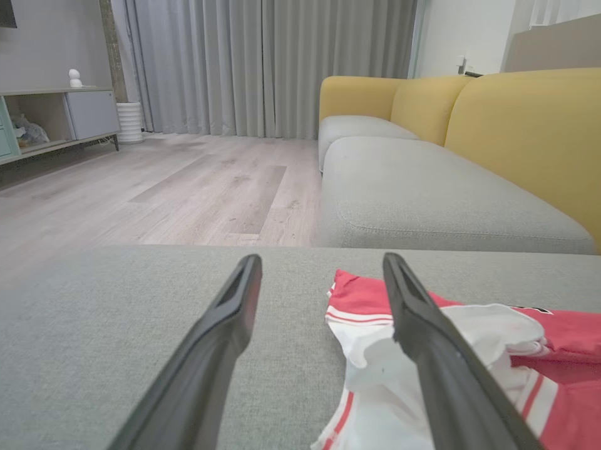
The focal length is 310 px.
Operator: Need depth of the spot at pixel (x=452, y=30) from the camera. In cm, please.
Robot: Relative to the camera, the spot at pixel (x=452, y=30) sits at a depth of 220 cm.
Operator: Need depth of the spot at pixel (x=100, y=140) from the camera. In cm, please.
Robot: Relative to the camera, the spot at pixel (x=100, y=140) sits at a depth of 291 cm.
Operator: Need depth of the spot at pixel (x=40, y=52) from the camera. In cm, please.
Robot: Relative to the camera, the spot at pixel (x=40, y=52) sits at a depth of 225 cm.
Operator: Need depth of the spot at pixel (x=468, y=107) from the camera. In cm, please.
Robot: Relative to the camera, the spot at pixel (x=468, y=107) sits at a depth of 130 cm.
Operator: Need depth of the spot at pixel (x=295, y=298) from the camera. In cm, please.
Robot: Relative to the camera, the spot at pixel (x=295, y=298) sits at a depth of 30 cm.
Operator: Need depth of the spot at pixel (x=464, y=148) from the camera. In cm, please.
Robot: Relative to the camera, the spot at pixel (x=464, y=148) sits at a depth of 129 cm.
